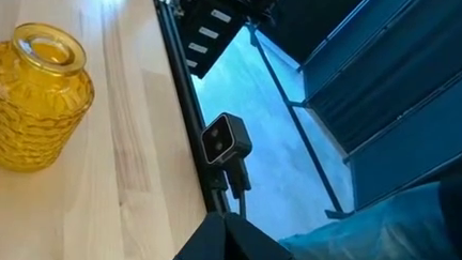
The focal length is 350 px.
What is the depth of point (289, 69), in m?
3.025
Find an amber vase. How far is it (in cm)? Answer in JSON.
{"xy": [36, 91], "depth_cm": 21.8}
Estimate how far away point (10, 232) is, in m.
0.238
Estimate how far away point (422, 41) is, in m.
2.111
